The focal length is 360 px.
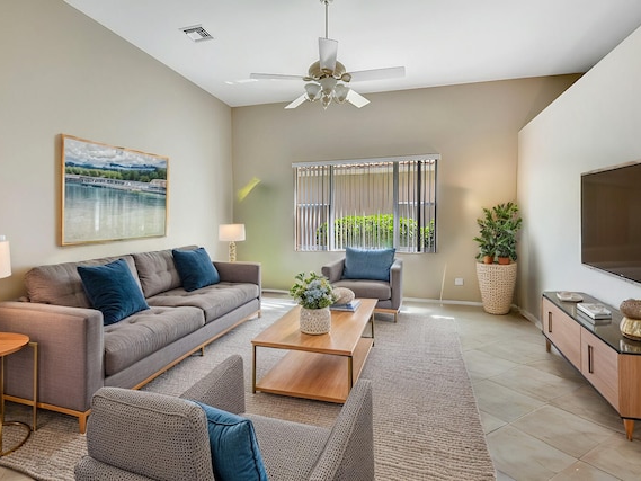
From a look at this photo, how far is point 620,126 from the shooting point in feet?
8.52

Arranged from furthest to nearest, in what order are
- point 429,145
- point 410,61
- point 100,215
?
point 429,145, point 410,61, point 100,215

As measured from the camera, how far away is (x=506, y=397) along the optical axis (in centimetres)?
255

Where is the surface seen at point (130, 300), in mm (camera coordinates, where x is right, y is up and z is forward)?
(-1570, -493, 2987)

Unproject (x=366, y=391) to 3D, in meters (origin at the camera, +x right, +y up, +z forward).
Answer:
(0.18, -0.58, 1.36)

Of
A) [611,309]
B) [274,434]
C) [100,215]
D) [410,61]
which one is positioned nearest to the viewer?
[274,434]

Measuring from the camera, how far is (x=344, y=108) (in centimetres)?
551

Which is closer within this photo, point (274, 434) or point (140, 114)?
point (274, 434)

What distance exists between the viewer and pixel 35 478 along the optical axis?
1.81 meters

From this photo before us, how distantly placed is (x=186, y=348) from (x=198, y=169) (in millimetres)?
2949

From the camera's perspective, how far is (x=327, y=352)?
2421mm

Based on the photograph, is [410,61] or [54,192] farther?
[410,61]

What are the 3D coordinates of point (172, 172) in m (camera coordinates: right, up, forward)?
(-1.89, 0.87, 4.62)

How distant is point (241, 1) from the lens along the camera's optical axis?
3111 mm

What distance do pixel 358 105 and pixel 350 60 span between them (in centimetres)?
90

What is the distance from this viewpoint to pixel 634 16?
326 cm

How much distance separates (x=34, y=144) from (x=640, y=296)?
4683mm

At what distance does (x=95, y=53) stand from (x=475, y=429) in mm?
4469

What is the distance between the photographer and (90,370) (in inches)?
85.6

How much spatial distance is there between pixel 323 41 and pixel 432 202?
9.94ft

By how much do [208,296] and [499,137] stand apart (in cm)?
433

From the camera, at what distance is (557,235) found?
3687 millimetres

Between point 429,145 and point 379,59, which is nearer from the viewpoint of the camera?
point 379,59
